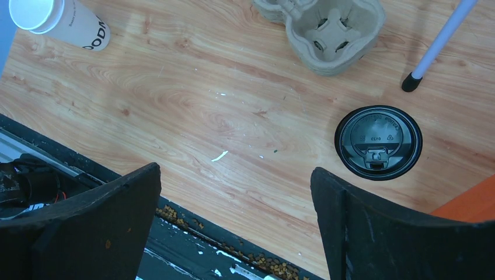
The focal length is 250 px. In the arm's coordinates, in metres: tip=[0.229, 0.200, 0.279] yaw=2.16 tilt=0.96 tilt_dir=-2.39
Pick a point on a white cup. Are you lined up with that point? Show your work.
White cup: at (59, 18)
Where the gripper would land, going straight down: (281, 160)
Offset right in the picture ≈ -0.327 m
Offset up in the picture ≈ 0.220 m
Picture right, in the arm's axes = (cos(yaw), sin(yaw)) = (cos(2.16), sin(2.16)) = (-0.556, 0.831)
Picture up, in the arm's axes = (-sin(yaw), cos(yaw)) = (-0.831, -0.556)
Move = offset right × picture right + offset up × picture up = -0.327 × (-0.556, 0.831) + 0.220 × (-0.831, -0.556) = (-0.001, -0.394) m
Target = tip + move = (0.229, 0.200) + (-0.001, -0.394) = (0.228, -0.194) m
Length of the move = √((-0.001)² + (-0.394)²) = 0.394 m
Lined up (within 0.02 m)? 0.394 ≥ 0.02, so no
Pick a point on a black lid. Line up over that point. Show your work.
Black lid: at (379, 138)
Where the gripper would land, going straight down: (281, 160)
Offset right in the picture ≈ 0.128 m
Offset up in the picture ≈ 0.028 m
Picture right, in the arm's axes = (cos(yaw), sin(yaw)) = (cos(2.16), sin(2.16)) = (-0.556, 0.831)
Picture up, in the arm's axes = (-sin(yaw), cos(yaw)) = (-0.831, -0.556)
Move = offset right × picture right + offset up × picture up = 0.128 × (-0.556, 0.831) + 0.028 × (-0.831, -0.556) = (-0.094, 0.091) m
Target = tip + move = (0.229, 0.200) + (-0.094, 0.091) = (0.135, 0.291) m
Length of the move = √((-0.094)² + 0.091²) = 0.131 m
Lined up already (within 0.02 m)? 0.131 ≥ 0.02, so no
